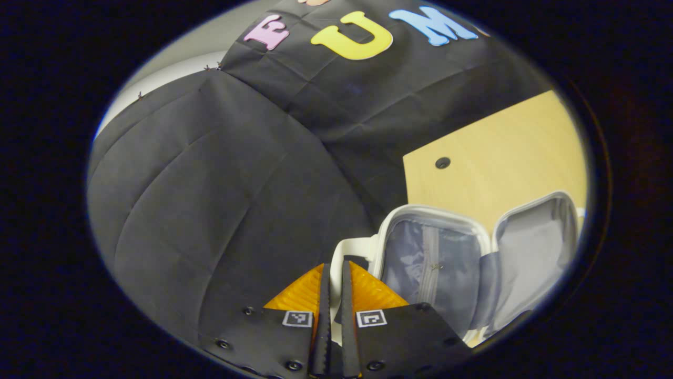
Give the 3D distance separating pixel 398,197 and pixel 324,165. Round it.
Answer:
0.60 m
I'd like to know how much farther pixel 334,116 is than pixel 322,78 from where the camera is. Round it.
Answer:
0.17 m
Order pixel 324,165 and pixel 398,197 by distance to the camera: which is closest?
Answer:
Pixel 324,165
Say the depth of pixel 336,128. Round it.
Answer:
0.95 m
How far back from the lens is pixel 296,131? Round it.
Answer:
0.97 m
Let me know the depth of pixel 368,79. Round it.
Answer:
0.67 m
